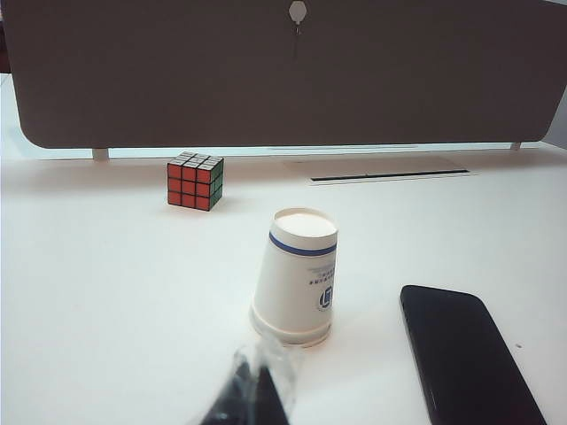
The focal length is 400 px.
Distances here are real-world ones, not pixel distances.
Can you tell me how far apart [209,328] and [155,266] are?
105 mm

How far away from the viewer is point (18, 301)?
0.333 m

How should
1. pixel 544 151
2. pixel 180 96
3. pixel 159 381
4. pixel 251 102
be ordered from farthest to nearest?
pixel 544 151
pixel 251 102
pixel 180 96
pixel 159 381

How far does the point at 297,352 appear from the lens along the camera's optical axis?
1.051ft

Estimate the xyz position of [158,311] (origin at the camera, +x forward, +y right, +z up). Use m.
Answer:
(0.343, -0.113, -0.083)

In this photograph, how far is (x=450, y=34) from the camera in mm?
796

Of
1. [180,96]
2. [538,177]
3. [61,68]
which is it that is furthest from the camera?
[538,177]

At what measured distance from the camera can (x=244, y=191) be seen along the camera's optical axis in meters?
0.595

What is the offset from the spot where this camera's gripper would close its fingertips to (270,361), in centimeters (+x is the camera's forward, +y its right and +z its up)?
(21.5, -0.6, -7.6)

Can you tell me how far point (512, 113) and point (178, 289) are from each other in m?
0.931

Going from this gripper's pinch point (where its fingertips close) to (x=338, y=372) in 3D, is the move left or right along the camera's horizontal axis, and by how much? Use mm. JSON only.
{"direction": "right", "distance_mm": 46}

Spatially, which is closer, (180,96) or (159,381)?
(159,381)

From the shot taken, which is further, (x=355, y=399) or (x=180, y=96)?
(x=180, y=96)

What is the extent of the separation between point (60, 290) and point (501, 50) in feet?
3.059

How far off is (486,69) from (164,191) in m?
0.737

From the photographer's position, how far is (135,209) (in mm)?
504

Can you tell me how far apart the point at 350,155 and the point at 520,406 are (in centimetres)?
59.5

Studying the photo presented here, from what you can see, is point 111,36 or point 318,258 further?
point 111,36

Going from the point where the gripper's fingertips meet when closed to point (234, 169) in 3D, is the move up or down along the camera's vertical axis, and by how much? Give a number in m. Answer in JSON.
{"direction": "up", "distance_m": 0.112}

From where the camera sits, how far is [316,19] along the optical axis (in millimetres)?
673

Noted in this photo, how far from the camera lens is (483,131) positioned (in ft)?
3.168

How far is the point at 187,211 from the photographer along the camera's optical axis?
516 millimetres

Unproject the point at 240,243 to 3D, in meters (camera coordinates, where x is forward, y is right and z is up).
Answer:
(0.461, -0.058, -0.034)

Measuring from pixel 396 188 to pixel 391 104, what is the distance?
0.225 metres

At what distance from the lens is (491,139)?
39.00 inches

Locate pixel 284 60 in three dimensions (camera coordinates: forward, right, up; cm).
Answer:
(68.3, -1.1, 26.0)

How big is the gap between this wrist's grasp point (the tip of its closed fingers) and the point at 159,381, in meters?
0.218
